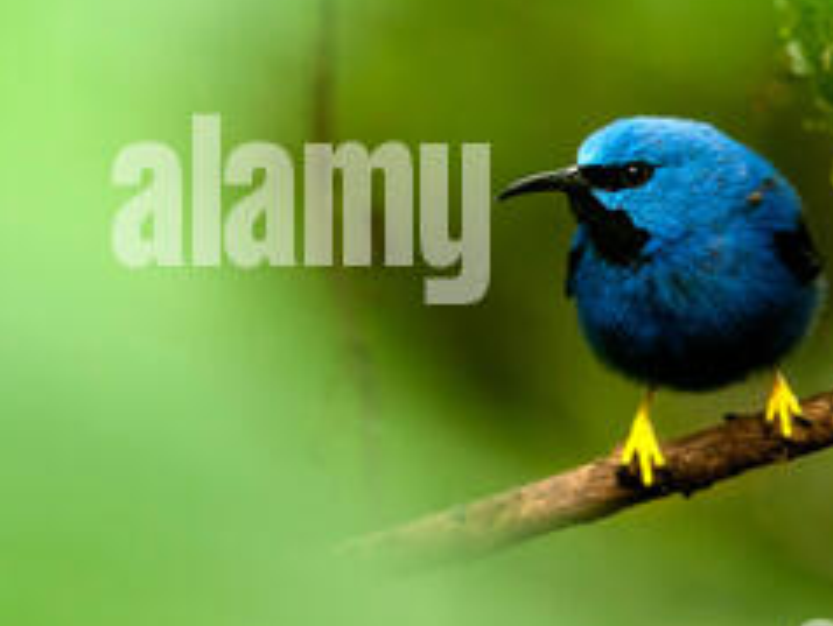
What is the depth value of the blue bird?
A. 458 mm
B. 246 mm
A.

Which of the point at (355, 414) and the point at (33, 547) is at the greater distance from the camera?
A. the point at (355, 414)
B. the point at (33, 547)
A.

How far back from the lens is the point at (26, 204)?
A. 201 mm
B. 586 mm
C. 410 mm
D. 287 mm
A.

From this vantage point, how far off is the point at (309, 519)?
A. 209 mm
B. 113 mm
A.

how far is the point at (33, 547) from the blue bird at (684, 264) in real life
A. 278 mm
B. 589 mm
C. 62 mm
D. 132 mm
A.

